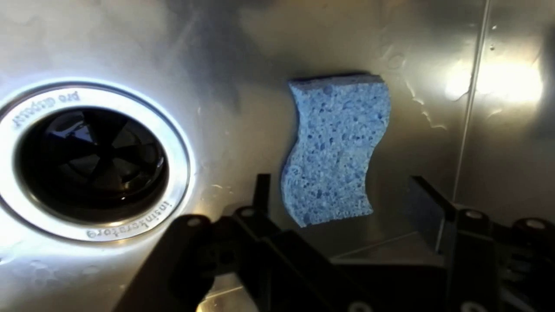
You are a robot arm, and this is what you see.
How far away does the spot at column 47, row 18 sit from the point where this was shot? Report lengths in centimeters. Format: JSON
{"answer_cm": 16}

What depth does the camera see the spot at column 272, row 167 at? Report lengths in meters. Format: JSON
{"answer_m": 0.24}

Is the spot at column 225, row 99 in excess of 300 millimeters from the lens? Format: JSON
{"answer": false}

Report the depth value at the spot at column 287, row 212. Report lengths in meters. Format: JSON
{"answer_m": 0.26}

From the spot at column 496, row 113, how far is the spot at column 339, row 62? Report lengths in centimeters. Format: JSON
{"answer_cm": 15}

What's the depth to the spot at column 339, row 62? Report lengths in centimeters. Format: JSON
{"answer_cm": 21}

